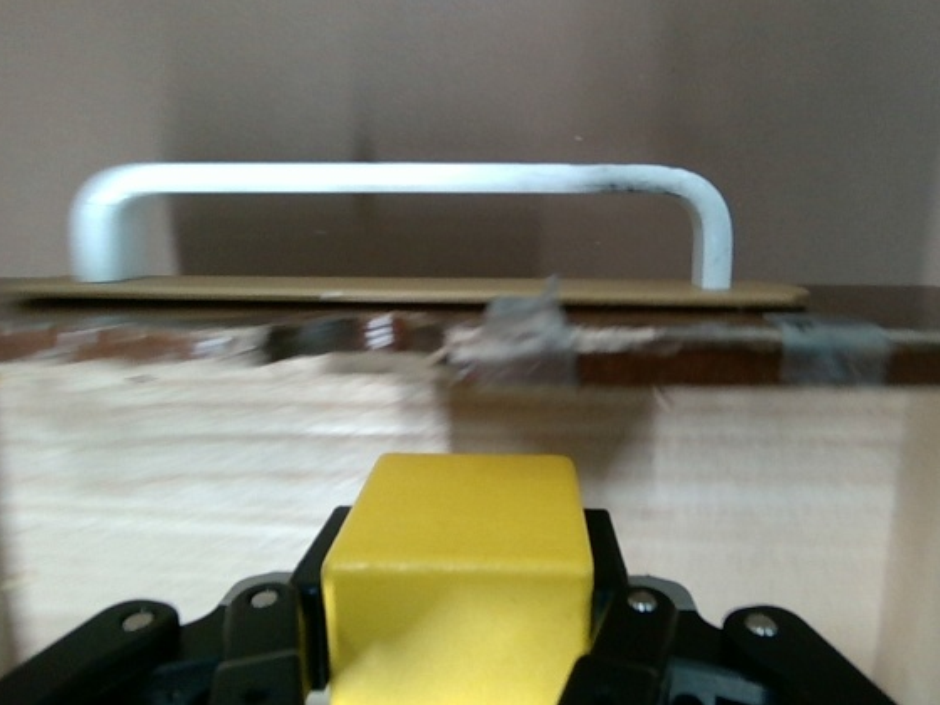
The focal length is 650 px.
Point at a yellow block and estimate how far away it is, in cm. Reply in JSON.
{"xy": [459, 561], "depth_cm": 12.2}
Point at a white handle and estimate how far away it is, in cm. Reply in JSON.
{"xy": [108, 230], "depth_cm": 16.8}
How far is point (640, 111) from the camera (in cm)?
29.2
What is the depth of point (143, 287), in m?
0.163
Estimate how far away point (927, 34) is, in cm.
27.9
